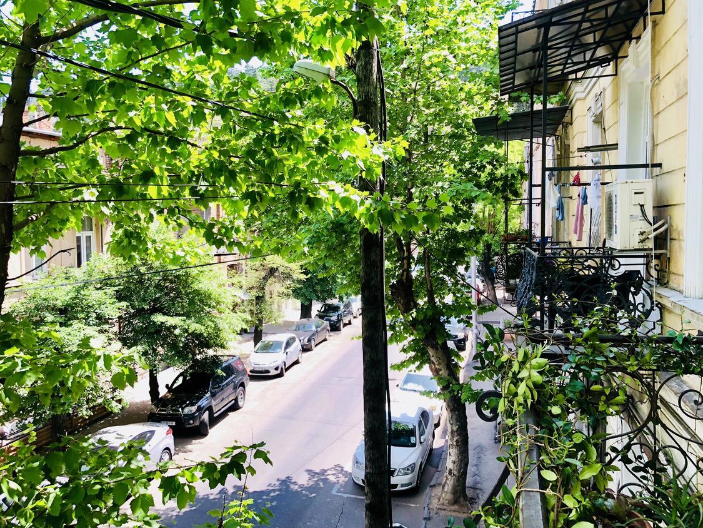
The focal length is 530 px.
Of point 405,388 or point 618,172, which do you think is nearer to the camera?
point 618,172

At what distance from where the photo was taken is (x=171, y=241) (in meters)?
6.63

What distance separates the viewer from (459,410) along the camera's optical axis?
1152 cm

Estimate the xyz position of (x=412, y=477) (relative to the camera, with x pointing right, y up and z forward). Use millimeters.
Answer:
(1429, -4970, 12486)

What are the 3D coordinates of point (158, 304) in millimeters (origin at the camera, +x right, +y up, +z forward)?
(-5625, -1173, 15485)

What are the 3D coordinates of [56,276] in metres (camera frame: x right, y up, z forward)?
(-7.65, -0.31, 13.75)

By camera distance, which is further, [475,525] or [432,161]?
[432,161]

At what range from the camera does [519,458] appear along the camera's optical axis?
275cm

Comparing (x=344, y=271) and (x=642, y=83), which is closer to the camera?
(x=642, y=83)

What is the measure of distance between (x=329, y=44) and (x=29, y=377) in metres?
3.14

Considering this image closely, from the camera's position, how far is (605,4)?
6.05 meters

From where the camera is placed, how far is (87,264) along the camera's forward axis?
570 inches

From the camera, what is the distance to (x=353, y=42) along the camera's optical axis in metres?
3.97

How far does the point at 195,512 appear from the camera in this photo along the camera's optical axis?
11.9 m

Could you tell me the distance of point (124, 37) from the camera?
3.41 meters

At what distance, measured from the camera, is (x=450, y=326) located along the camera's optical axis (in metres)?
26.0

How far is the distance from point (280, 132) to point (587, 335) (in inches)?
119

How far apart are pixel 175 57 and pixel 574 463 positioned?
4217mm

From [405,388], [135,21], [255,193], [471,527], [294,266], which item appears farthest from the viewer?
[294,266]

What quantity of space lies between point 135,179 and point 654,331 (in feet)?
17.3

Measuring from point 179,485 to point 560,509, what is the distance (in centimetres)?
221

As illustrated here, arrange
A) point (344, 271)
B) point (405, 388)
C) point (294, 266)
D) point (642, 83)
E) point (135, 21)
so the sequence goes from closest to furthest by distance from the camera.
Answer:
point (135, 21) < point (642, 83) < point (344, 271) < point (405, 388) < point (294, 266)

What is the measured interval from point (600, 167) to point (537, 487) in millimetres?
4088
